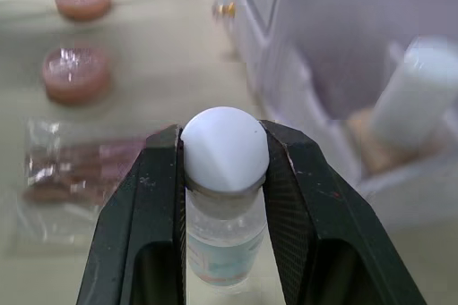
(1) Sharing only one half of the picture, right or left, which half would mostly show the round compact?
Solution: Left
(2) If this image were projected onto a thin screen and watched from in front of the screen, would the round compact appear to the right or left of the white cap at <226, 149>?
Solution: Left
(3) A rope from the camera is just long enough to reach the white cap at <226, 149>. Would it reach the round compact too?
Solution: No
(4) A robot reported the white cap at <226, 149> as the less distant object compared with the round compact. Was that report accurate?
Solution: Yes
